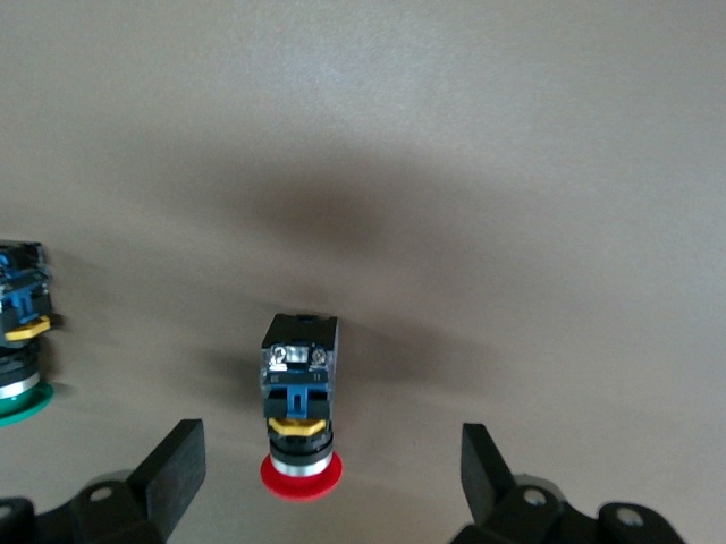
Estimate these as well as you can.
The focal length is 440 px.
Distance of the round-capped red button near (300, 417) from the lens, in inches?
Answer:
7.1 inches
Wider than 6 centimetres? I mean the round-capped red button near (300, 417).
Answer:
nope
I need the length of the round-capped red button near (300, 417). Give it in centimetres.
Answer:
8.3 centimetres
